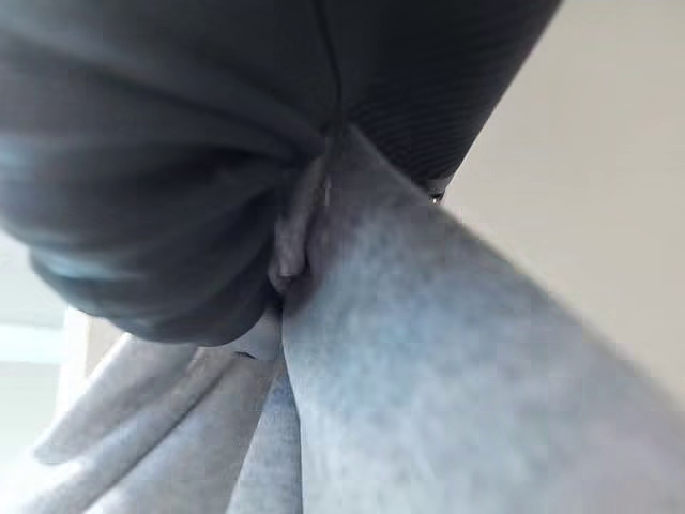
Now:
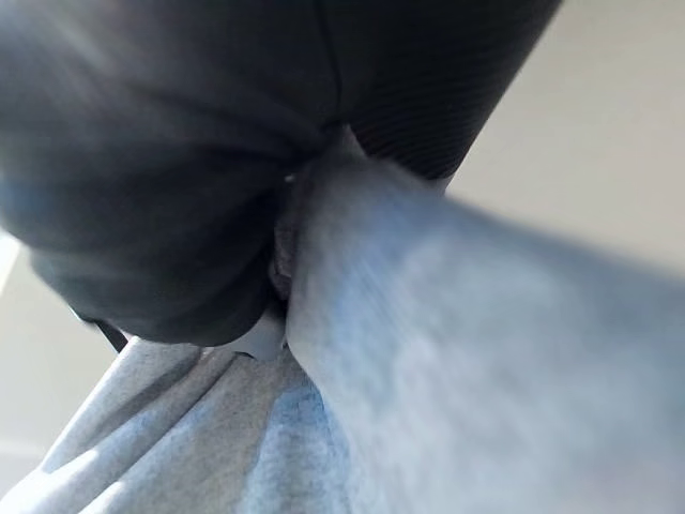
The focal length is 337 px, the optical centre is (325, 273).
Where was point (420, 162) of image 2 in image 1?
on the gripper
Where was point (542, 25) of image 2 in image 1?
on the gripper
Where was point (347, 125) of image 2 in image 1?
on the gripper
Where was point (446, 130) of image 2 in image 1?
on the gripper
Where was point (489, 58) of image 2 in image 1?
on the gripper
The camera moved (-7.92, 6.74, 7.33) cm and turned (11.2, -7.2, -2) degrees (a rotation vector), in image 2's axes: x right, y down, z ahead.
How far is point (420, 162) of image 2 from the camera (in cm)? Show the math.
Match in image 1: it moves with the camera, so can't triangulate
Estimated depth ≈ 9.4 cm
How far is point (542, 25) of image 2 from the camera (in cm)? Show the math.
Match in image 1: it moves with the camera, so can't triangulate
Estimated depth ≈ 6.9 cm
